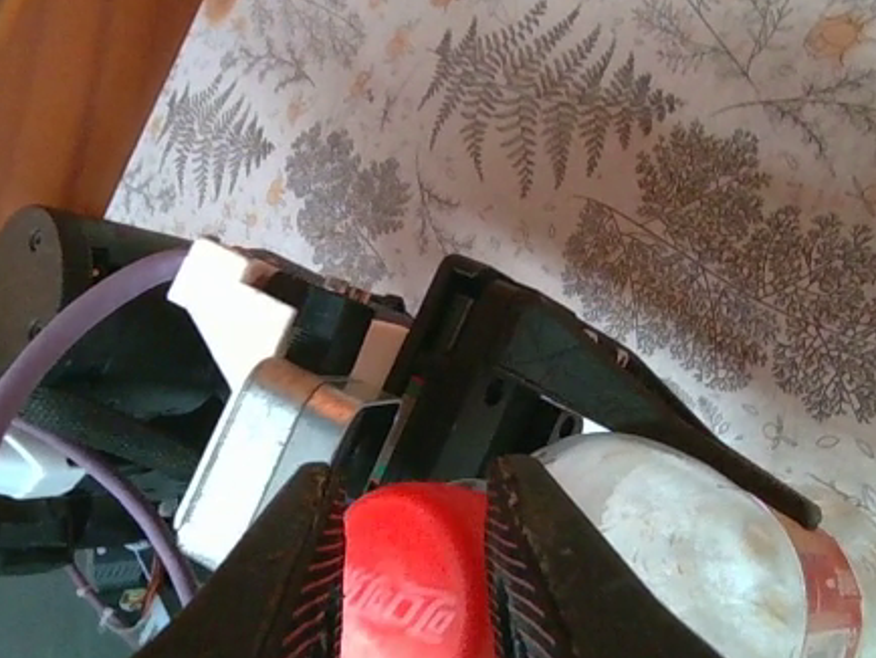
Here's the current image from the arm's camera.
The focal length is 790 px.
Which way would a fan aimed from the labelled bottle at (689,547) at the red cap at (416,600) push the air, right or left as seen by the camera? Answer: left
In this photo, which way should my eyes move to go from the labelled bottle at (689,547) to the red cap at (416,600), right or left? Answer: left
